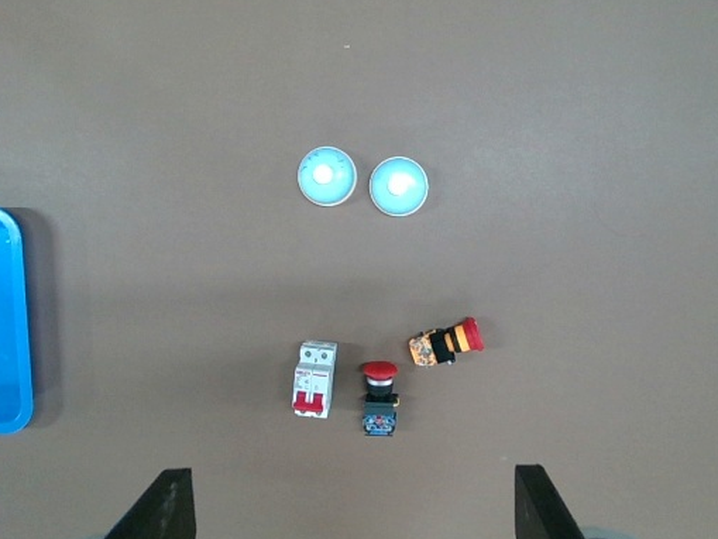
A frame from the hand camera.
Query: Give the depth of the surface at 498,175 relative to the camera. Report lengths in cm.
Result: Approx. 58.9 cm.
Query: How much distance separates the camera from the surface at 127,107? Report lengths in cm.
Result: Approx. 62.6 cm.
Query: In terms of distance from the camera, by what margin does the surface at 74,497 exceed the surface at 528,518? Report lengths in cm.
Result: Approx. 55.2 cm.
Query: At what distance from the camera does the surface at 30,171 appear? Report lengths in cm.
Result: Approx. 64.5 cm.
Query: is the camera less than 100 cm away from the surface at 322,469
Result: Yes.
